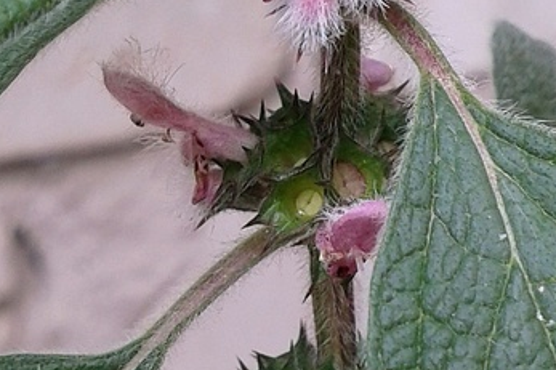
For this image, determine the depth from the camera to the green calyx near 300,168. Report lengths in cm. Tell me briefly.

Somewhere near 17.2 cm.

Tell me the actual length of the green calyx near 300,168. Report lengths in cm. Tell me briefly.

Around 1.8 cm long.

